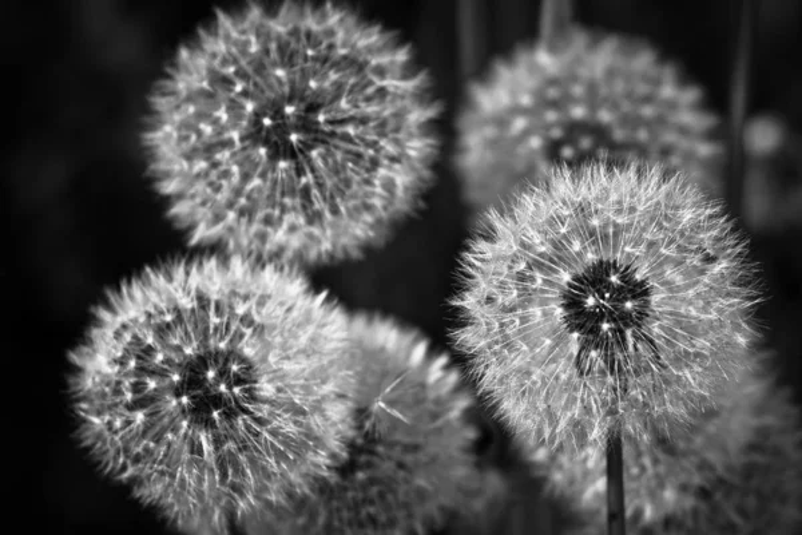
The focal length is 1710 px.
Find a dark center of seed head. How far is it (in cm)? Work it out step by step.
Position in the image: (607, 314)
Endpoints: (602, 260), (614, 372)
Apparent size = sqrt((614 - 602)^2 + (372 - 260)^2) = 113 px
Actual size ≈ 1.6 cm
Distance = focal length * actual size / apparent size = 1710 * 1.6 / 113 = 24.2 cm
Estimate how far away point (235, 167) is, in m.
0.281
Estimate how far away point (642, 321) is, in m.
0.242
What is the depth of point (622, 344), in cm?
24.2
